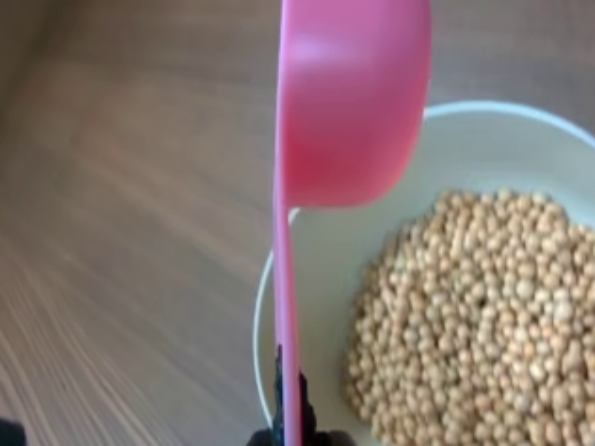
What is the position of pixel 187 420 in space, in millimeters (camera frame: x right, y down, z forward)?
(-77, 139, 427)

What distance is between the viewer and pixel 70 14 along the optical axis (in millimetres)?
809

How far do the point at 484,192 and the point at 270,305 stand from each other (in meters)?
0.113

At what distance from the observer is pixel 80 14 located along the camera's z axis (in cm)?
79.2

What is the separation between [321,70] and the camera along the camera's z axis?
105mm

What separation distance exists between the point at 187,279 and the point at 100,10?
438 millimetres

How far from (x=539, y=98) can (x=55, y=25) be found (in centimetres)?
69.8

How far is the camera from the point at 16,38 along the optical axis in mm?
833

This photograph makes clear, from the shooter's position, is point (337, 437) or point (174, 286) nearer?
point (337, 437)

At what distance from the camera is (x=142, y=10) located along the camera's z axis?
0.685 metres

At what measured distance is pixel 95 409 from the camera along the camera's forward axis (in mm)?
495

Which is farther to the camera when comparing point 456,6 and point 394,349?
point 456,6

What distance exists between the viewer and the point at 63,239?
619 millimetres

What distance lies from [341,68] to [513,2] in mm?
322

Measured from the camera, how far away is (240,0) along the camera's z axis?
56.9 centimetres

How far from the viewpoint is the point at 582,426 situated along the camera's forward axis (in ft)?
0.756

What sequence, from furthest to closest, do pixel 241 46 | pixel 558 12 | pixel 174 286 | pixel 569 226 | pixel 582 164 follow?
pixel 241 46 → pixel 174 286 → pixel 558 12 → pixel 569 226 → pixel 582 164

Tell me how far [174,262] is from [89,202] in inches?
6.58

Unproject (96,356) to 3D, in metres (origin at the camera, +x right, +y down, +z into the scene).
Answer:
(-0.170, 0.114, 0.518)

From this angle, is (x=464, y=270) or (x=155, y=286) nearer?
(x=464, y=270)

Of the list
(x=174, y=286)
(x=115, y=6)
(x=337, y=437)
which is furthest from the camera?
(x=115, y=6)

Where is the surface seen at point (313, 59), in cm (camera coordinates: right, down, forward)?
(0.3, -2.8, 10.4)

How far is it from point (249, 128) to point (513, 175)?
271mm
